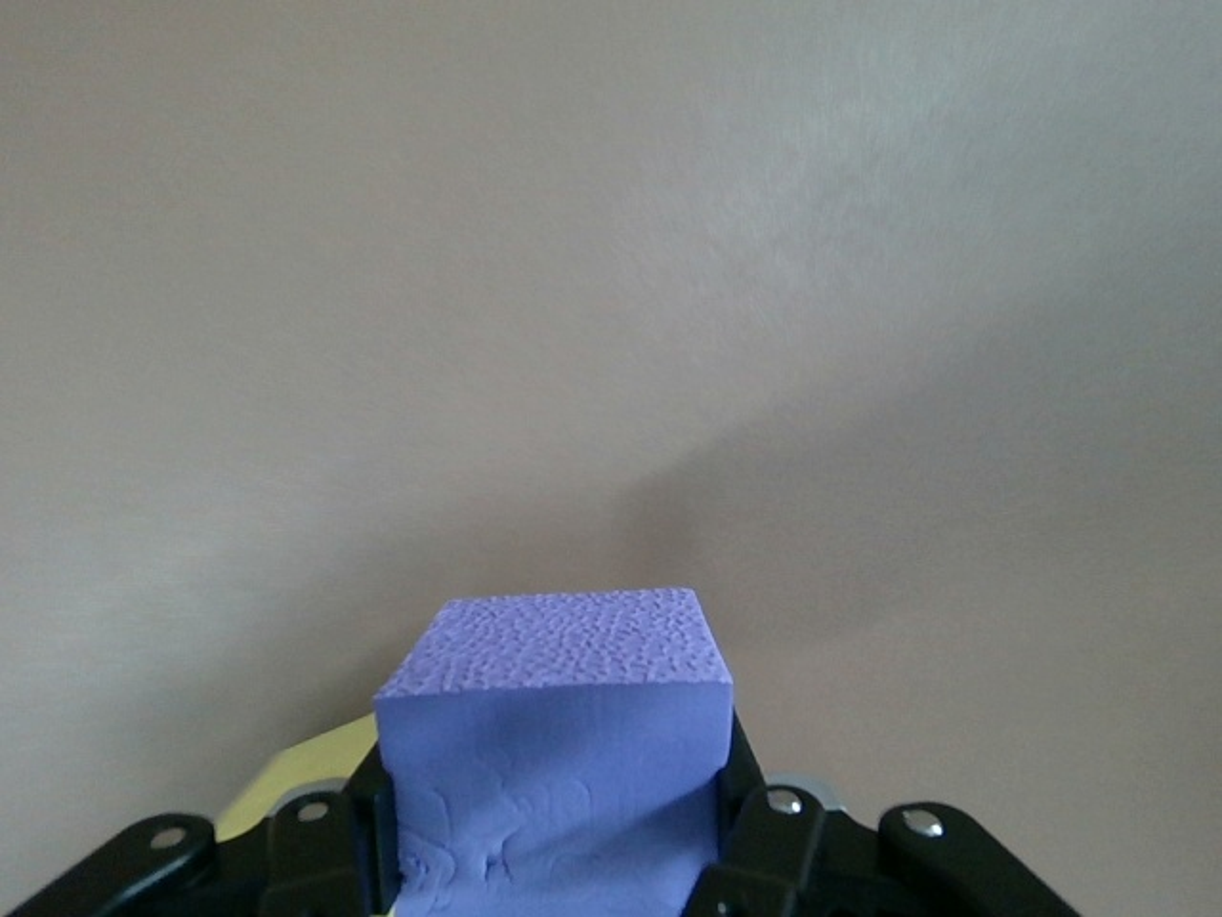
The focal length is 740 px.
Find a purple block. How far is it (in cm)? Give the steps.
Position in the image: (554, 726)
Edges: (382, 752), (726, 752)
Size in the image = 726 - 382 = 344 px
Actual size ≈ 5.9 cm
Depth = focal length * actual size / size in the image = 740 * 5.9 / 344 = 12.7 cm
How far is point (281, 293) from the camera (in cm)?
25.3
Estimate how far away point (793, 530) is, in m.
0.260
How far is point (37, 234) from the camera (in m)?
0.251
